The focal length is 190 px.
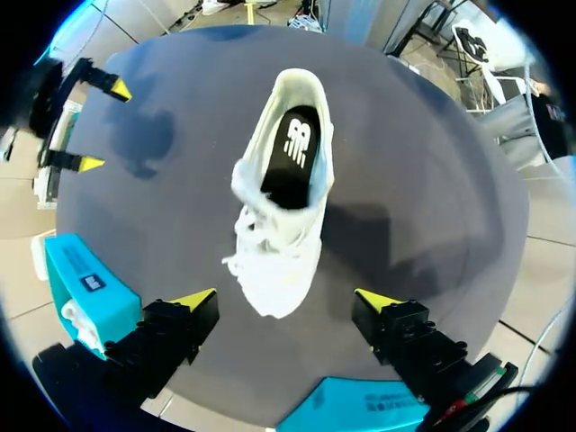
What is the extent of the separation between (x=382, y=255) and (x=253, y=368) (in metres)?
0.312

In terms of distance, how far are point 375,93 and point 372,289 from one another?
32.3cm

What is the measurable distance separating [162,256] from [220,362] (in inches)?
9.23

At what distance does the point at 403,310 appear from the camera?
67mm

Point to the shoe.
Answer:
(283, 208)

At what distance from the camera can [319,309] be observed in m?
0.267

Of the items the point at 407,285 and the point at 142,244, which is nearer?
the point at 407,285

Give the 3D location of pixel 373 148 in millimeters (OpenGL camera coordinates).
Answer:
(129, 108, -250)

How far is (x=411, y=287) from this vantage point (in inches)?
10.11

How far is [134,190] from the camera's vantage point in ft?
0.908

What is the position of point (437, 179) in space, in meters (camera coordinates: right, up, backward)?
(0.259, 0.070, -0.245)

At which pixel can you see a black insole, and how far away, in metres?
(290,157), 0.222 metres

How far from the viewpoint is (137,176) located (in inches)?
10.83

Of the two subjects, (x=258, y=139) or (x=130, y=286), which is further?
(x=130, y=286)

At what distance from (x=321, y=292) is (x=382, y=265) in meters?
0.101

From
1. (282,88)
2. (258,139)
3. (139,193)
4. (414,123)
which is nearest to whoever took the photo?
(282,88)

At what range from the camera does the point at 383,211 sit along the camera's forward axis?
25.5 centimetres

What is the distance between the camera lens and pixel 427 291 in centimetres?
25.5

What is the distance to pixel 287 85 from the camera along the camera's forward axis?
151mm
